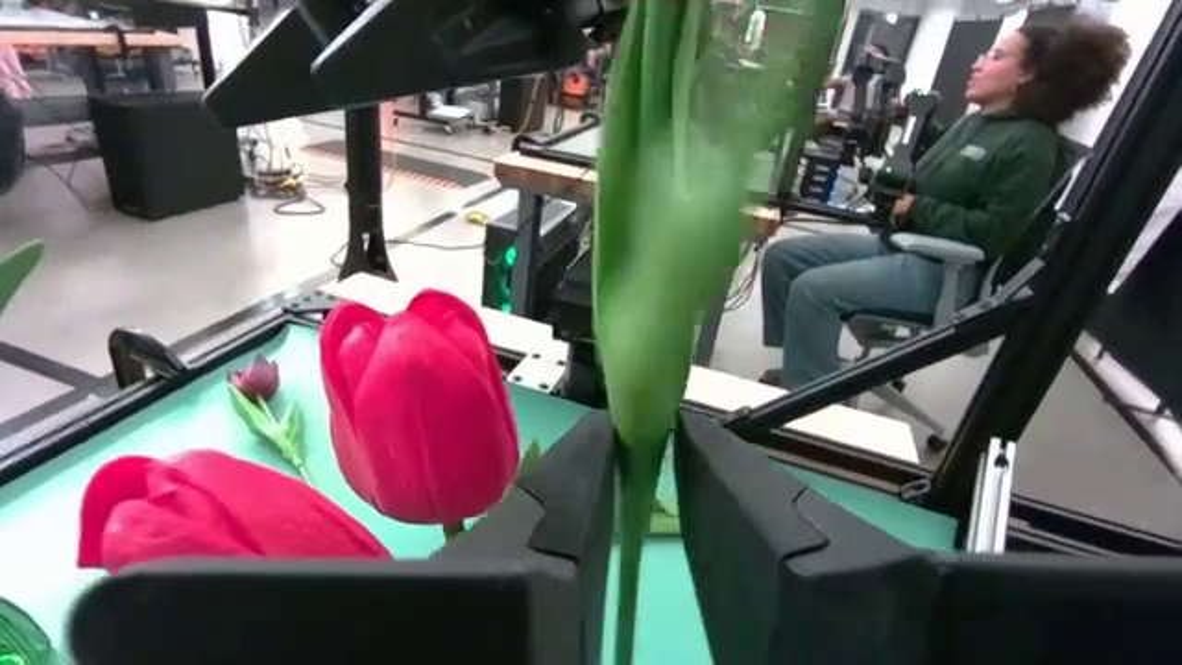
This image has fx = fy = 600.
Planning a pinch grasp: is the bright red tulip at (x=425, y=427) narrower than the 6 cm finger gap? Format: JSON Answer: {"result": true}
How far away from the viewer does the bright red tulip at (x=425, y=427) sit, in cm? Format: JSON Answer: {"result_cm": 9.9}
